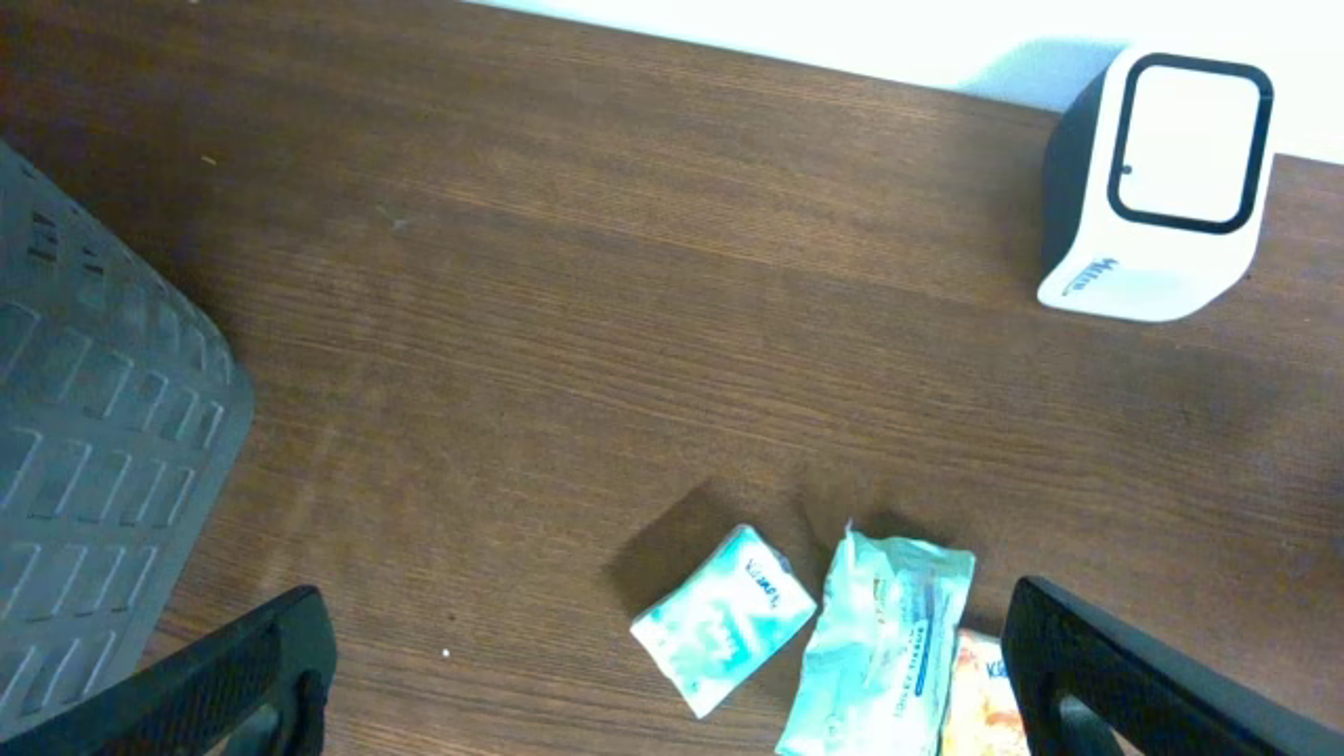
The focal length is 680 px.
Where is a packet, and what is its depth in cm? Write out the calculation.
Position in the image: (725, 620)
Endpoints: (664, 674), (786, 562)
Span in pixels = sqrt((786 - 664)^2 + (674 - 562)^2) = 166 px
Real span ≈ 7.7 cm
Depth = focal length * real span / span in pixels = 680 * 7.7 / 166 = 31.5 cm
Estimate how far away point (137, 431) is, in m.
0.269
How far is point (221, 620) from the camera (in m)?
0.337
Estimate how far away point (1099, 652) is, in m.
0.075
